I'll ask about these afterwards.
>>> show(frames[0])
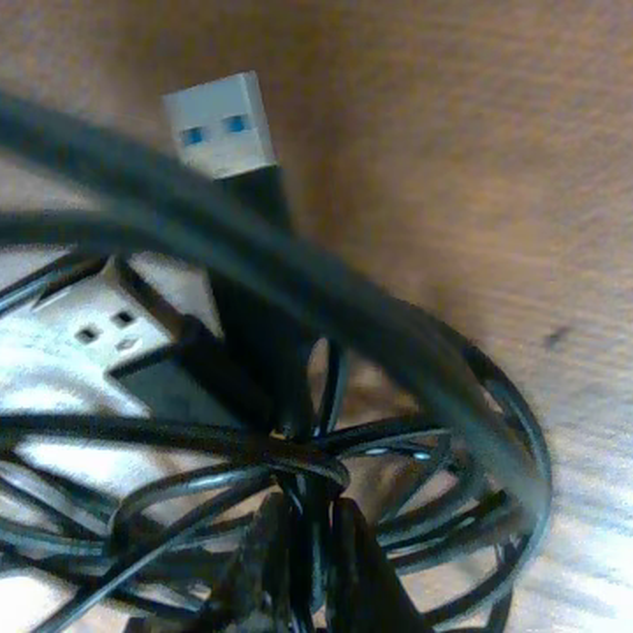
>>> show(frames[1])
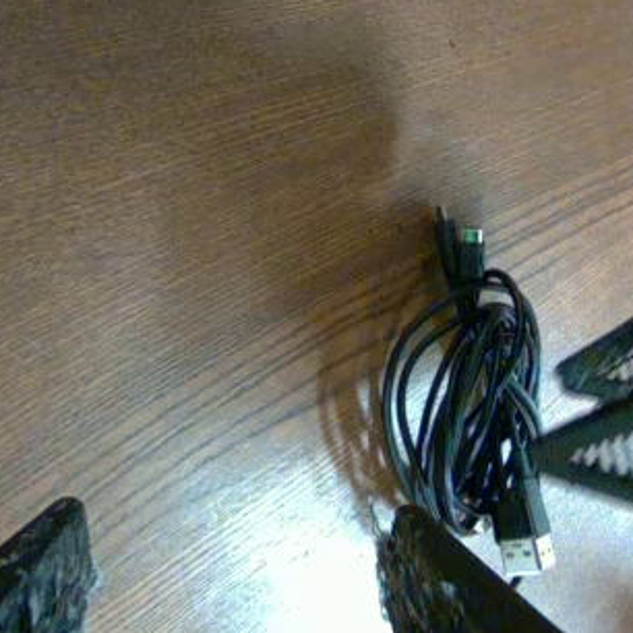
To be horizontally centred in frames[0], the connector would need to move right.
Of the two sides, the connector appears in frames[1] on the right.
